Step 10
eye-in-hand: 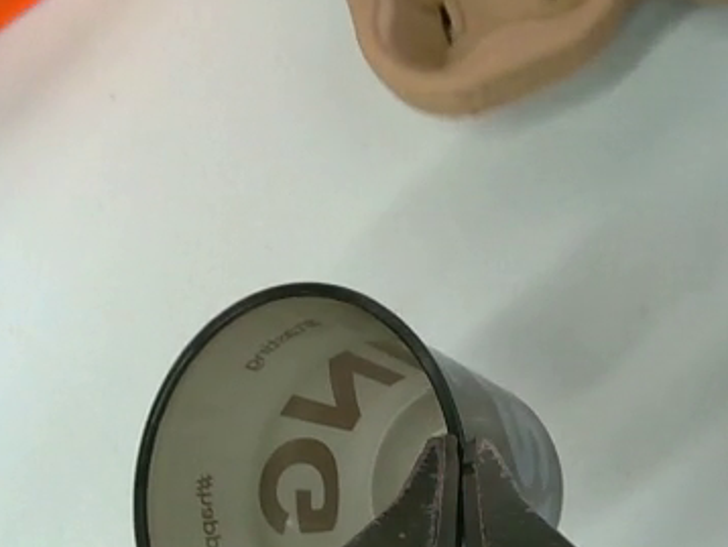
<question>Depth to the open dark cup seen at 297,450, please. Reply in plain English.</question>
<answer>Roughly 21.7 centimeters.</answer>
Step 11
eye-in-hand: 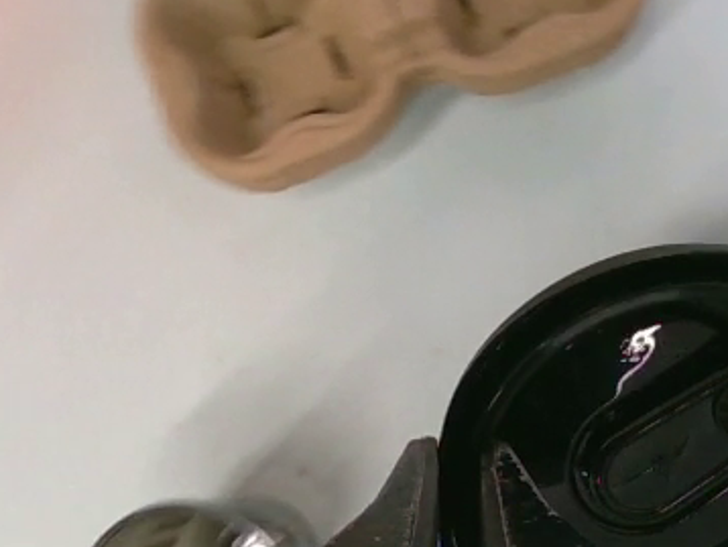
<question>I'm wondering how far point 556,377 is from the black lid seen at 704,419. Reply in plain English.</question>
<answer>About 3.3 centimeters.</answer>
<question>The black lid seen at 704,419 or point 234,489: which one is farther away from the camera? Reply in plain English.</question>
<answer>I'd go with point 234,489.</answer>
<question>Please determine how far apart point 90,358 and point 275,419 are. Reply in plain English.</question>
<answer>My estimate is 10.0 centimeters.</answer>
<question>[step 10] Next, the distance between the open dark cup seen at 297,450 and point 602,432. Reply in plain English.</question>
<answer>They're about 15.4 centimeters apart.</answer>
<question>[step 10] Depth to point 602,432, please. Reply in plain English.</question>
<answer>Close to 31.7 centimeters.</answer>
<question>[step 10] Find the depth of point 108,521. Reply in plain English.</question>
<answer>About 39.1 centimeters.</answer>
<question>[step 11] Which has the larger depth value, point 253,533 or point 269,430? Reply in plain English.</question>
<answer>The more distant is point 269,430.</answer>
